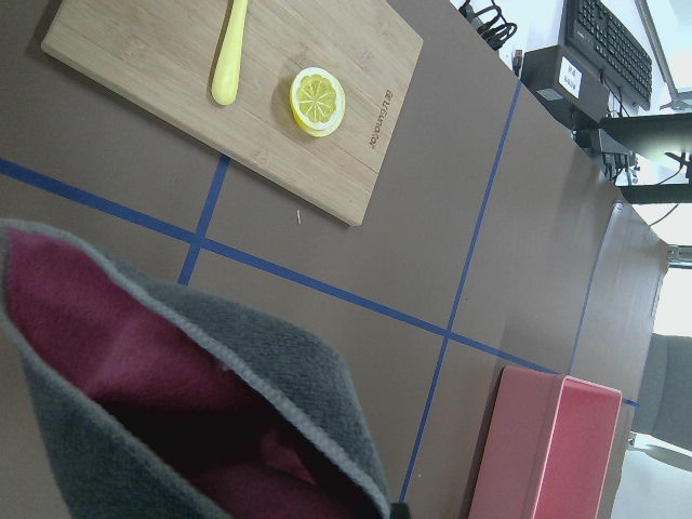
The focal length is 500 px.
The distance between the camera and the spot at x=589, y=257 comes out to 0.97 m.
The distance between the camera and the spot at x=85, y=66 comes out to 0.36 m.
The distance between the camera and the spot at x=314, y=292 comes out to 0.54 m.
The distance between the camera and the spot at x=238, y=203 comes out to 0.47 m.
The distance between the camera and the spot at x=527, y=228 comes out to 0.81 m.
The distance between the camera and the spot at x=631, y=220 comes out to 1.08 m.
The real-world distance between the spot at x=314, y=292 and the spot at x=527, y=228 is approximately 0.43 m.
